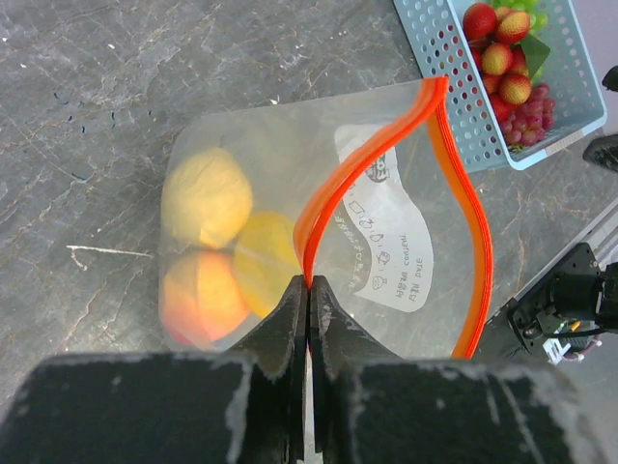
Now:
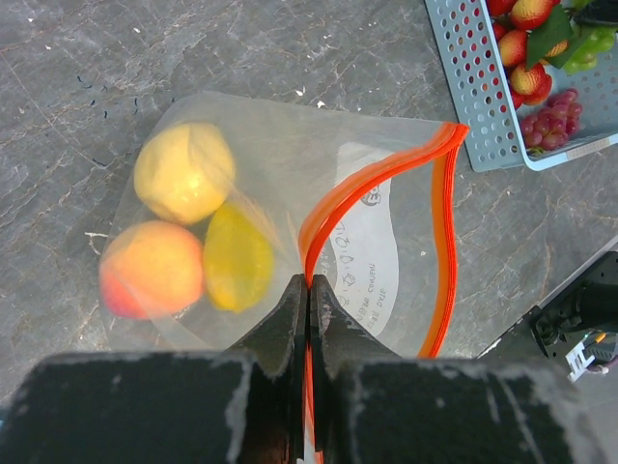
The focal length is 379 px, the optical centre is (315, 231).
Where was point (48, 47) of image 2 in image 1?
[23, 66]
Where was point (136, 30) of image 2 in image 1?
[111, 46]
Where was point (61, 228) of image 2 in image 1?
[42, 242]
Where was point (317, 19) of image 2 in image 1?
[288, 30]
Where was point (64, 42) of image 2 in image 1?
[39, 59]
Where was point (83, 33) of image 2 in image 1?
[58, 50]
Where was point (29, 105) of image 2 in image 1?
[6, 123]
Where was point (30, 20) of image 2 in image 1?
[4, 40]
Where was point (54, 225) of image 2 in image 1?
[36, 240]
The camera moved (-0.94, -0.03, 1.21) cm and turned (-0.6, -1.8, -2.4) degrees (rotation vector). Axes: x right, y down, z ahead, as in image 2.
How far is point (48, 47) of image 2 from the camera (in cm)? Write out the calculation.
In image 1: (23, 66)
Lens distortion: small
With the camera's turn undone = (23, 66) rotated by (0.6, 1.8, 2.4) degrees = (47, 53)
Disparity in y = 53 − 47 = 6 px, too small to triangulate
Depth by eye ≈ 31.0 cm
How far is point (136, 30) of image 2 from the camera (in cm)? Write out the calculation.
In image 1: (111, 46)
Lens distortion: small
With the camera's turn undone = (111, 46) rotated by (0.6, 1.8, 2.4) degrees = (133, 36)
Disparity in y = 36 − 30 = 6 px, too small to triangulate
Depth by eye ≈ 33.5 cm
